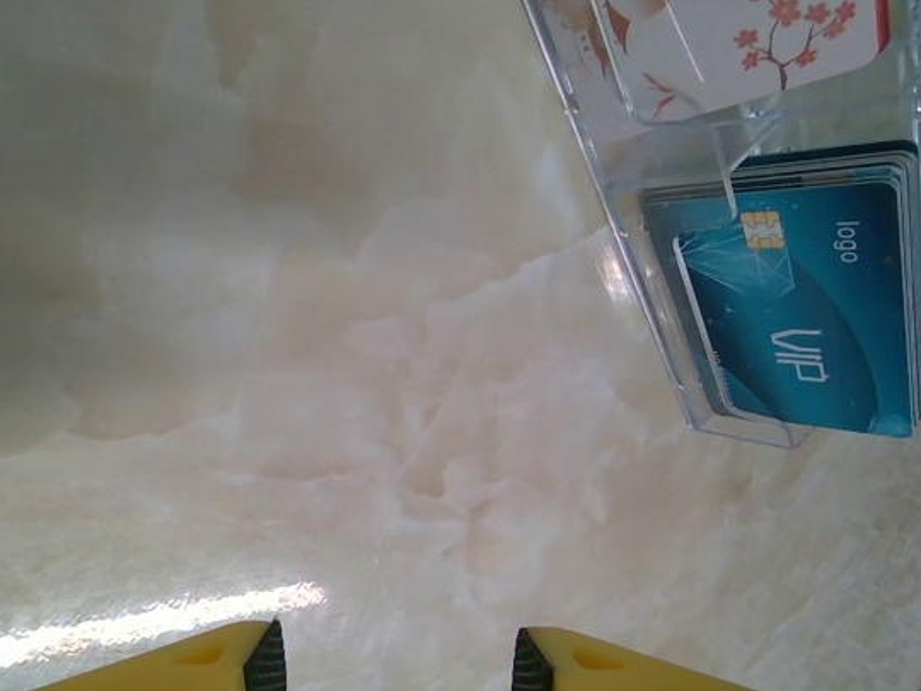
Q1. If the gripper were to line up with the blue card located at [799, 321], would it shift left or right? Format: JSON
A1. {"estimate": "right"}

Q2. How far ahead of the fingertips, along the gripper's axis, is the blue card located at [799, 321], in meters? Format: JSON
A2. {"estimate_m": 0.098}

